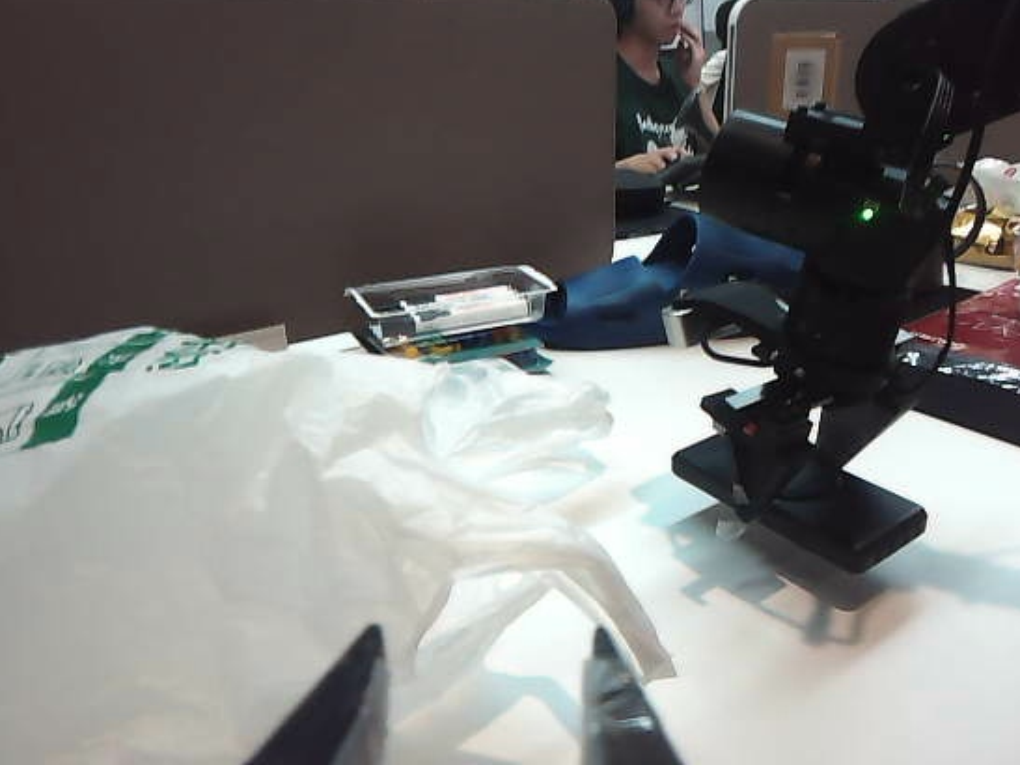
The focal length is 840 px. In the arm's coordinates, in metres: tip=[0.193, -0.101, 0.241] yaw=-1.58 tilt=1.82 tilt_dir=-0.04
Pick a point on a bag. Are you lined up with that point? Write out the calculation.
Bag: at (196, 502)
Going straight down, the gripper lands: below the image
Error right in the image ≈ -0.140 m
Error up in the image ≈ 0.213 m
Image right, in the arm's axes = (cos(yaw), sin(yaw)) = (cos(-1.58), sin(-1.58)) = (-0.009, -1.000)
Image up, in the arm's axes = (-sin(yaw), cos(yaw)) = (1.000, -0.009)
Move = error right * image right + error up * image up = -0.140 * (-0.009, -1.000) + 0.213 * (1.000, -0.009) = (0.214, 0.138) m
Target = tip + move = (0.193, -0.101) + (0.214, 0.138) = (0.407, 0.037) m
Length of the move = sqrt(0.214^2 + 0.138^2) = 0.255 m
Lined up (within 0.02 m)? 0.255 >= 0.02, so no
